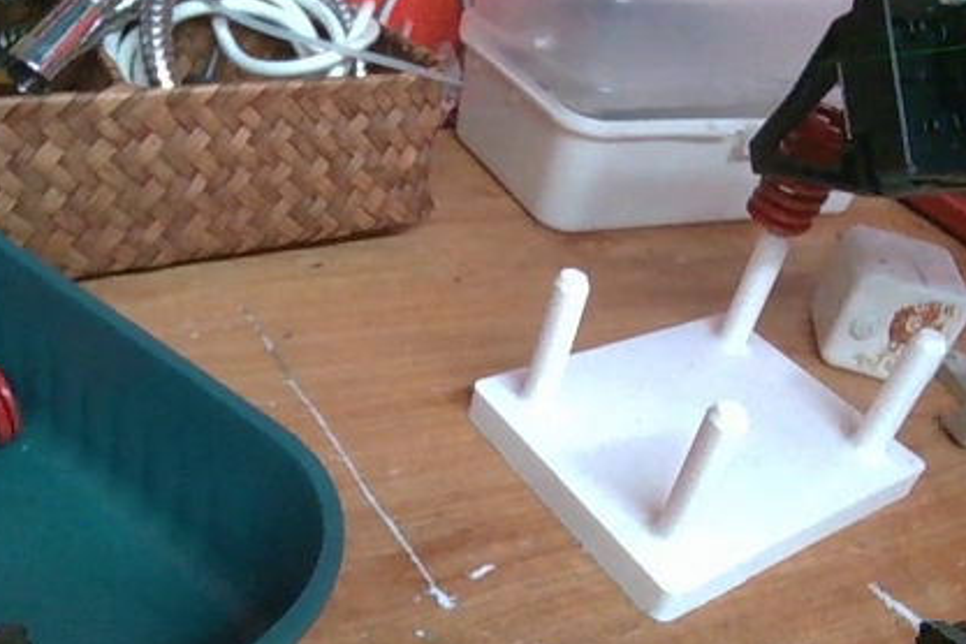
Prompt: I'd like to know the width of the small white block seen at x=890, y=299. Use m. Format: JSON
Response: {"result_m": 0.073}

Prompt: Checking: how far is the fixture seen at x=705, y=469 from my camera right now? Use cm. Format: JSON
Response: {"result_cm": 29.0}

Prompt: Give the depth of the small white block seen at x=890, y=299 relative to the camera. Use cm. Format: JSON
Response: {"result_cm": 42.9}

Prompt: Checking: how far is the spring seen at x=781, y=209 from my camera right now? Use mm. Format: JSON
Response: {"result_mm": 387}

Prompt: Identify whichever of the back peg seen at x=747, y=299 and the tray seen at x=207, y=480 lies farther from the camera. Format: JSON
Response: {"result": "back peg"}

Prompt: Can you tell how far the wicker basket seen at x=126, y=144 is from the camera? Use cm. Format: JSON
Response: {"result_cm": 36.3}

